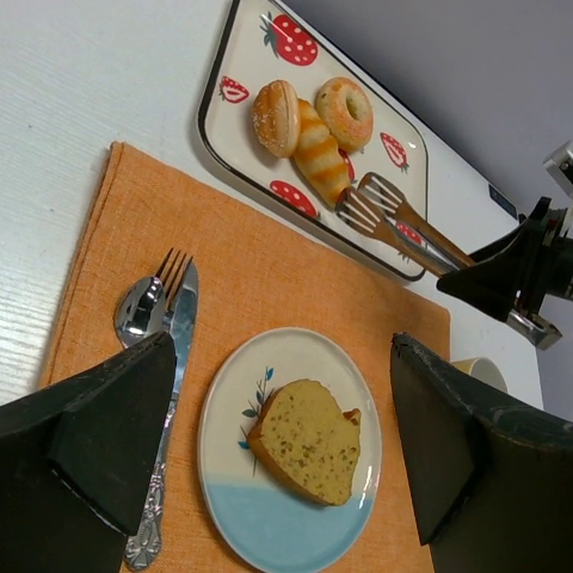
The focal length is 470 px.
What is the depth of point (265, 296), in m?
0.440
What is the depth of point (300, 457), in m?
0.383
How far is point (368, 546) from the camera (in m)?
0.444
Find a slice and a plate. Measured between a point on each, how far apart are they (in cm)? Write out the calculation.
Slice: pixel (302, 438), depth: about 38.9 cm
Plate: pixel (284, 534), depth: about 38.1 cm
Gap across the image: about 7.7 cm
Depth gap = 38.9 - 38.1 = 0.8 cm
Total distance = sqrt(gap across the image^2 + depth gap^2) = sqrt(7.7^2 + 0.8^2) = 7.7 cm
